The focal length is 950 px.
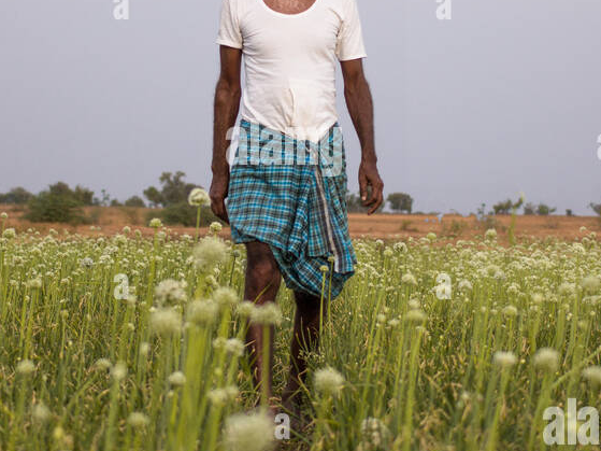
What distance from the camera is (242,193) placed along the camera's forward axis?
474 cm

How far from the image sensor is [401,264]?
27.0ft

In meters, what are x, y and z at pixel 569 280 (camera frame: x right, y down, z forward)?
(1.72, 0.35, 6.13)

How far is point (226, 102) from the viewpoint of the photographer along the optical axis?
16.1 feet

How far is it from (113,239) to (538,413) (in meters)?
5.86

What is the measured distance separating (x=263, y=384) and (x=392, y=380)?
85 cm

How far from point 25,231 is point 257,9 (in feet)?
32.8

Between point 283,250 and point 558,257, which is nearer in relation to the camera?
point 283,250

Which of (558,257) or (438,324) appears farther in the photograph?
(558,257)

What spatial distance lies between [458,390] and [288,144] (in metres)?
1.43

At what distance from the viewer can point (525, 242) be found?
1220cm

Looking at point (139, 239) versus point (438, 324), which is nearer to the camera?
point (438, 324)

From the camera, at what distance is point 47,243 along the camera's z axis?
961 centimetres

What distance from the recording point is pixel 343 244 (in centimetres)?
485

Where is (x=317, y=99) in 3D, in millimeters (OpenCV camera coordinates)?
(84, -622, 4681)

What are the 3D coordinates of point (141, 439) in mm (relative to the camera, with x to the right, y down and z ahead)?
(-511, 685, 3061)

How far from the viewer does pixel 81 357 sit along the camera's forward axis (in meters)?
4.62

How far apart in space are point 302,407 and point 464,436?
1.52 metres

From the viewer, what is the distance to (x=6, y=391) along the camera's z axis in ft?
13.4

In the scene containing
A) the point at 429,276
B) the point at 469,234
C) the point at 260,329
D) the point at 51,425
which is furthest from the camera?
the point at 469,234

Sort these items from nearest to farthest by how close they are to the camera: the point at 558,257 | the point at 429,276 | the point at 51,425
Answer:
1. the point at 51,425
2. the point at 429,276
3. the point at 558,257

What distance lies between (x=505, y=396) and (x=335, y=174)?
1.48 metres

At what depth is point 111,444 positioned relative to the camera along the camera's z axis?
2776mm
